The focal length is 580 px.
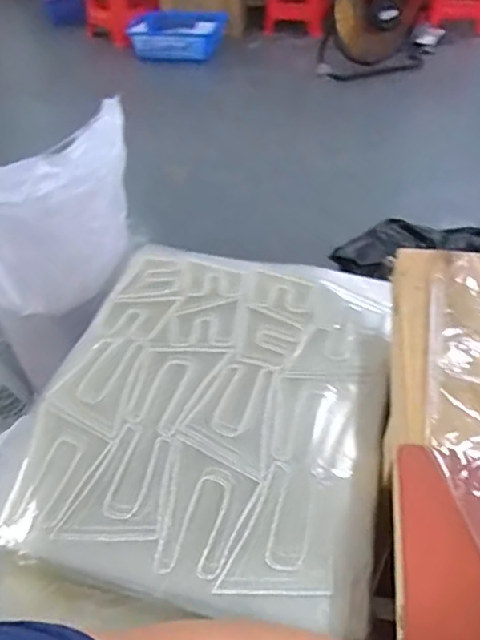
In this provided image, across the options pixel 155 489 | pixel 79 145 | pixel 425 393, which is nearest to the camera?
pixel 425 393

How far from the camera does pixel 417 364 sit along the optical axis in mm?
647

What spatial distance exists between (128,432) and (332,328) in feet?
1.08

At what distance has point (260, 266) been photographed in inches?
40.13

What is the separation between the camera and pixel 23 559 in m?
0.65

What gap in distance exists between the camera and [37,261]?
3.637 feet

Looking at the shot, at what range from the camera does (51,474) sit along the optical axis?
69.8cm

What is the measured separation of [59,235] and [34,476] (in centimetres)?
53.3

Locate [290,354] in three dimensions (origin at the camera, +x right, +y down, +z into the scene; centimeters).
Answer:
(7.1, 4.9, 82.3)

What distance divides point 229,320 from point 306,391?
0.17 m

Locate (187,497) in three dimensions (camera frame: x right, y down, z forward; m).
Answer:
(-0.062, 0.208, 0.675)

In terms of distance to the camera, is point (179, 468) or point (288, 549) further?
point (179, 468)

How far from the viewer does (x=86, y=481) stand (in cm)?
69.1

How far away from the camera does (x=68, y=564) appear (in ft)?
2.08

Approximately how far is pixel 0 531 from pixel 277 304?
0.50m

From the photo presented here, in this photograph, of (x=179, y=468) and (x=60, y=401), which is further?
(x=60, y=401)

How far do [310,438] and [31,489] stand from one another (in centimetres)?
34.7

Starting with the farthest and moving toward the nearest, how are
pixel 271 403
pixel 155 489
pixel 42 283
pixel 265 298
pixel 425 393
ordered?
pixel 42 283 > pixel 265 298 > pixel 271 403 > pixel 155 489 > pixel 425 393

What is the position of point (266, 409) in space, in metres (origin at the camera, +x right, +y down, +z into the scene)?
(0.034, 0.117, 0.758)

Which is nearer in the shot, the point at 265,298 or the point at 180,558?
the point at 180,558

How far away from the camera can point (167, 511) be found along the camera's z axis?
664 millimetres

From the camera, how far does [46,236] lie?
1.08m

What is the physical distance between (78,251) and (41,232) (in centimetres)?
8.2
